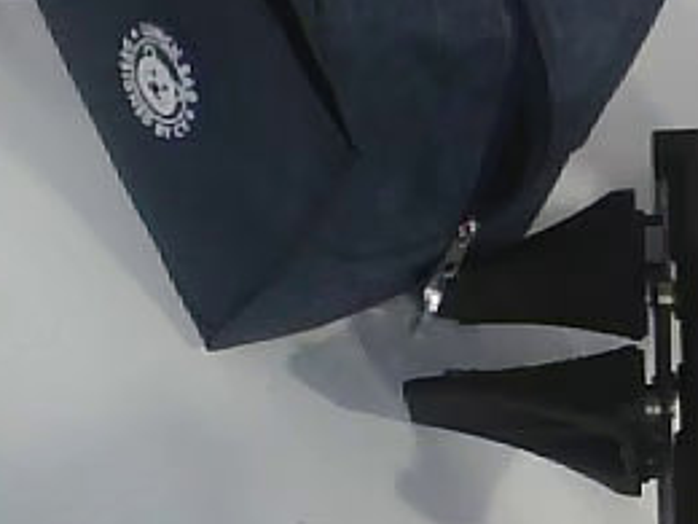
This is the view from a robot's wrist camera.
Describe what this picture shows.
A dark fabric bag with a round white printed logo lies on a pale surface, next to the two black fingers of a gripper.
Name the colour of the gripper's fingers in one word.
Black
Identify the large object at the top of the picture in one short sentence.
It is a dark navy fabric bag.
What is the depth separation between the surface at x=232, y=65 and the surface at x=449, y=509, the farther of the two? I need it in cm. No need to be exact.
About 10cm further away.
Pick the farther one: the surface at x=100, y=361 or the surface at x=675, y=522.
The surface at x=100, y=361 is farther.
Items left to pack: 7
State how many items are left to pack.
7 items
Say the depth of the lunch bag at x=353, y=12. I need it in cm. No need to be exact.
The depth is 30cm.
